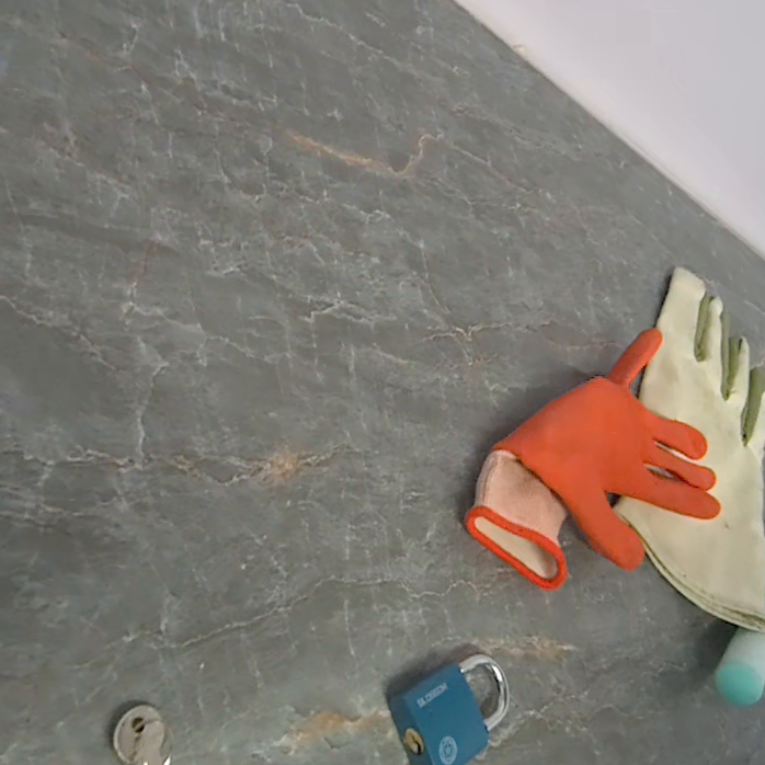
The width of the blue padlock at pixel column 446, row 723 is 1.5 in.
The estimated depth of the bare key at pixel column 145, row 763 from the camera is 9.6 in.
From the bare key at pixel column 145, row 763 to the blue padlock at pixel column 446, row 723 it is 4.9 in.
